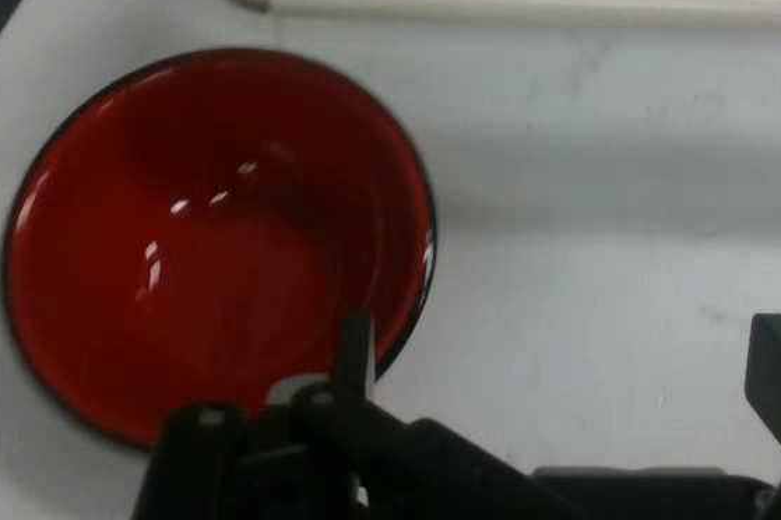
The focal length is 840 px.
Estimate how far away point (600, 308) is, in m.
0.358
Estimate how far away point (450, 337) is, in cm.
35.2
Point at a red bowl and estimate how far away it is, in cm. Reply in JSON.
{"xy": [220, 249], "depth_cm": 36.1}
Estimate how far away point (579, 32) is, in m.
0.410
